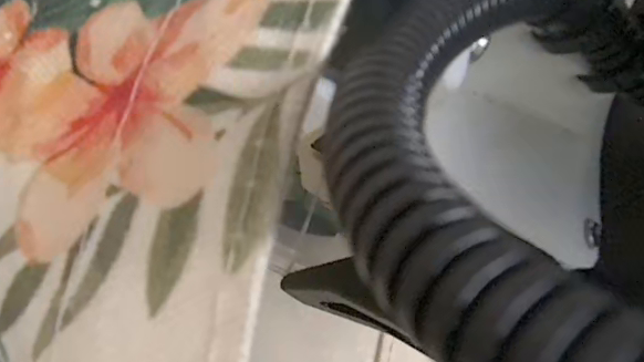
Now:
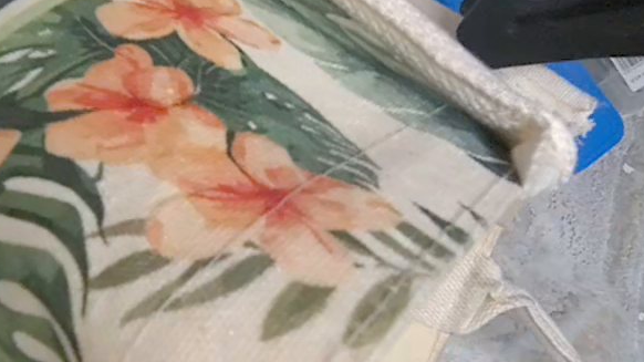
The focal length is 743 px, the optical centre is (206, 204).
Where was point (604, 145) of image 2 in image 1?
hidden
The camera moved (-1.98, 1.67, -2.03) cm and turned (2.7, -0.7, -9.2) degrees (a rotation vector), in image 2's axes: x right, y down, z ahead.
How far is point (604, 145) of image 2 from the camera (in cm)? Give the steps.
Same point in image 1: hidden, so can't triangulate
Estimated depth ≈ 43.0 cm
